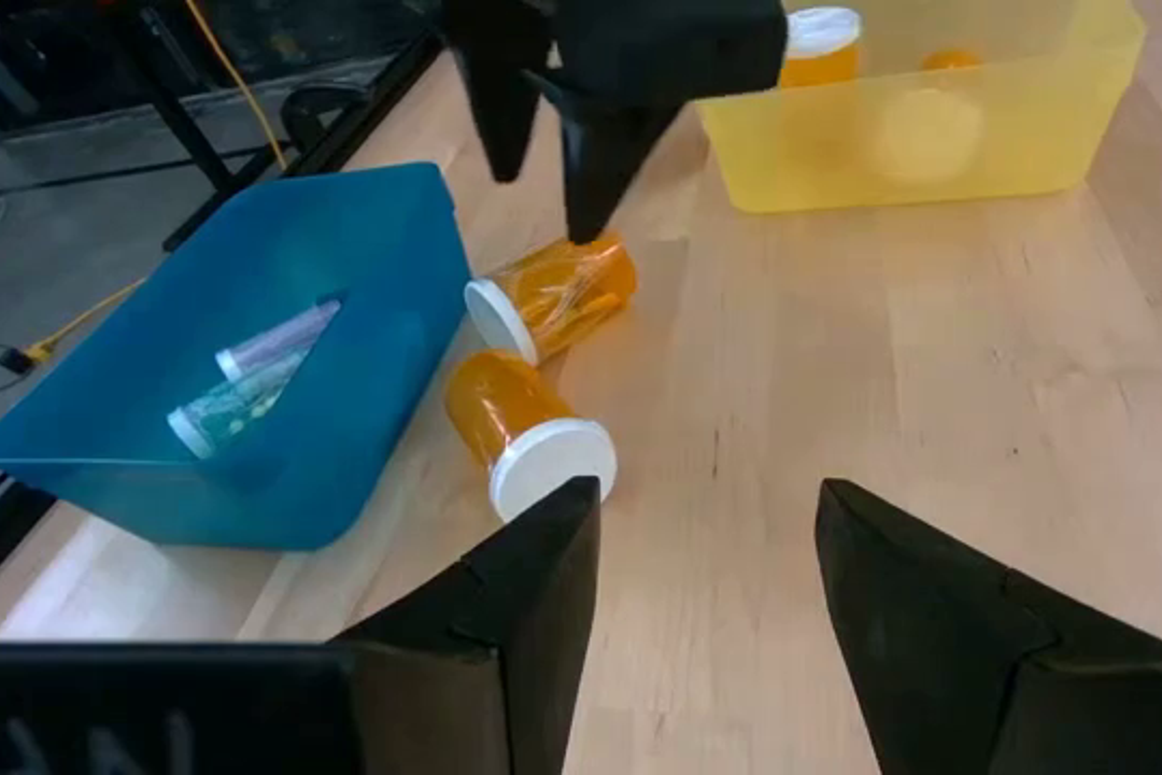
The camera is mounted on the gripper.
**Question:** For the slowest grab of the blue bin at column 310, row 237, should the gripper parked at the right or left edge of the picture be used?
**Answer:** right

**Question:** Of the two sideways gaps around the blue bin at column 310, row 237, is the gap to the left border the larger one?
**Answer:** no

